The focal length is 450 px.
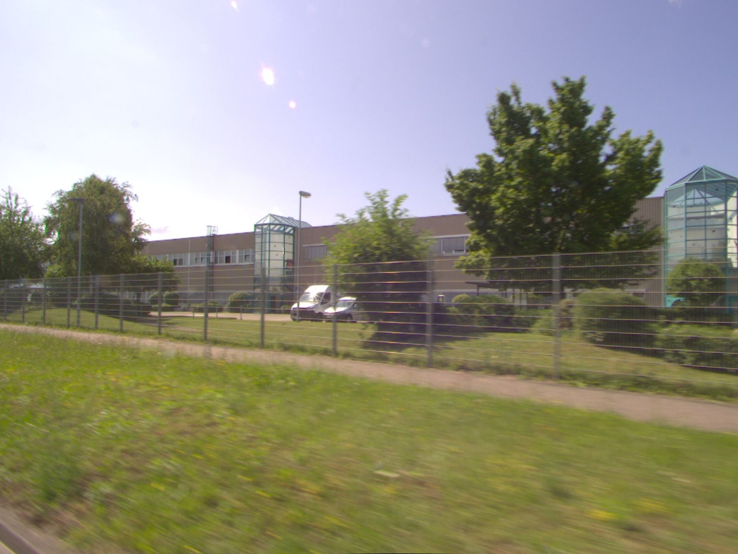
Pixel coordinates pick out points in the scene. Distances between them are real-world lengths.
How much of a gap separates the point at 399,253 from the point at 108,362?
658 cm

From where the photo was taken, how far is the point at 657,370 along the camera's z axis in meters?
7.46

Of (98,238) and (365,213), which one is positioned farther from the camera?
(98,238)

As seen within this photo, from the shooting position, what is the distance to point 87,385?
6655mm

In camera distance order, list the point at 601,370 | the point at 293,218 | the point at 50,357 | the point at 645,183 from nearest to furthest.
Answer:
the point at 601,370 < the point at 50,357 < the point at 645,183 < the point at 293,218

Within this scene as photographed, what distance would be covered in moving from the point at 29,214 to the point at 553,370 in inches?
1475

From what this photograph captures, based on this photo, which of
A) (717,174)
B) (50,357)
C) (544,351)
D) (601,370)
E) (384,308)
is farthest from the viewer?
(717,174)

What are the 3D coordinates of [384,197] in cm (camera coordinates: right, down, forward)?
(45, -207, 1230)

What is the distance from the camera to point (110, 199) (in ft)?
101

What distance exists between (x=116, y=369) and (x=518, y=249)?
12128mm

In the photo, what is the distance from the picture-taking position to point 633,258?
57.2 ft

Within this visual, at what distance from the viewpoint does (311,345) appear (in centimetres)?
1081

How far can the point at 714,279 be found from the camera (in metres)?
17.5

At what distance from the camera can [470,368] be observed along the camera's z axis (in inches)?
325

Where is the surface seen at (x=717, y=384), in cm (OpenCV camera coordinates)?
(483, 143, 596)

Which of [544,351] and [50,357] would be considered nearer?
[544,351]

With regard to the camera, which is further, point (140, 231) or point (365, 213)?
point (140, 231)

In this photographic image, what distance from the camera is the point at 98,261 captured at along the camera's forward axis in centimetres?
2903

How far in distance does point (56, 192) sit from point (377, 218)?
28797 millimetres

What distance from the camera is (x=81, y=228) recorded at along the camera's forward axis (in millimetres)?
28479

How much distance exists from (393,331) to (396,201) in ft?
11.0

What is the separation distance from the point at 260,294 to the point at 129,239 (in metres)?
22.1

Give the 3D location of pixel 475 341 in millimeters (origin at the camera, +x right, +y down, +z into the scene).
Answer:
(2415, 1393, 10036)
